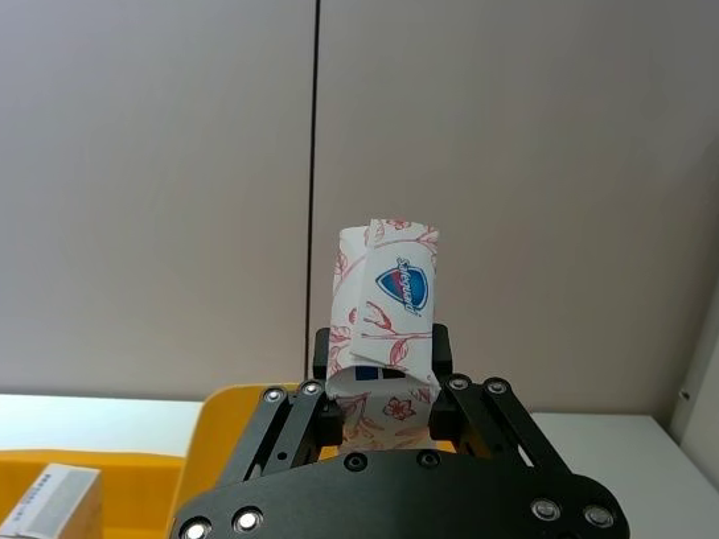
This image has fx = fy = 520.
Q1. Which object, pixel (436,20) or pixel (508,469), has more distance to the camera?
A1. Pixel (436,20) lies farther out.

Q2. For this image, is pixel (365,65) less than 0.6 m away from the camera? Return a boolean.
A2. True

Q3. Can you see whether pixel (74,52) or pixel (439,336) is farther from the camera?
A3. Pixel (74,52), by depth.

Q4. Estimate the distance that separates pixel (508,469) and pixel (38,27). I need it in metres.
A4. Close to 0.491 m.

